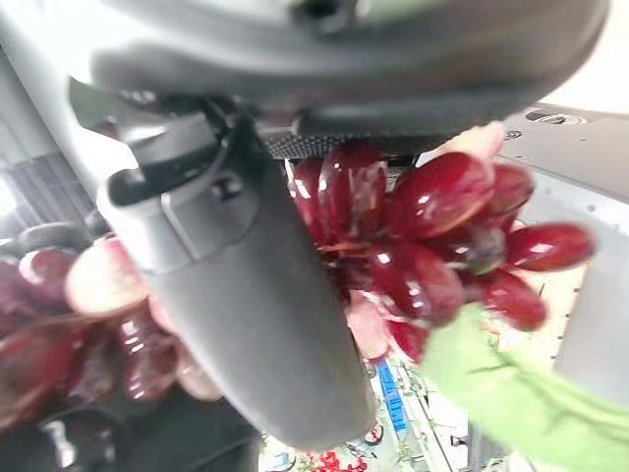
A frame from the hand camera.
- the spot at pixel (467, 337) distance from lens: 10.6 centimeters
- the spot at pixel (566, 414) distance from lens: 12.0 centimeters
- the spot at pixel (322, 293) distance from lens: 6.7 centimeters
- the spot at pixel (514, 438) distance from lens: 12.1 centimeters
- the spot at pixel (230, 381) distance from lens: 6.5 centimeters
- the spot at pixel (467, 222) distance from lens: 9.2 centimeters
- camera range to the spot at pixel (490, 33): 4.4 centimeters
